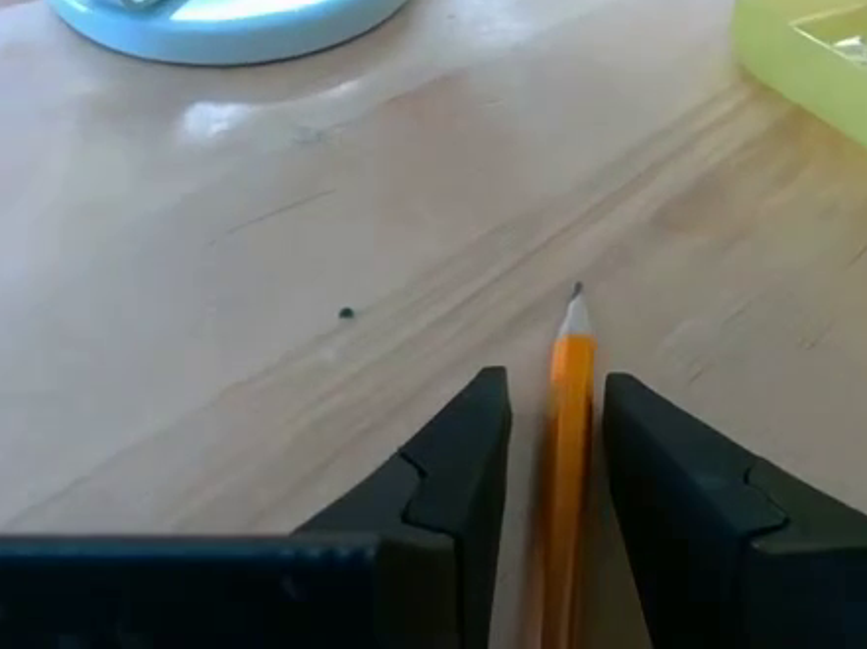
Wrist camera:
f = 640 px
Estimate the distance between the fingertips and the orange pencil at pixel (575, 343). [cm] Answer in JSON. -> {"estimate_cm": 1.4}
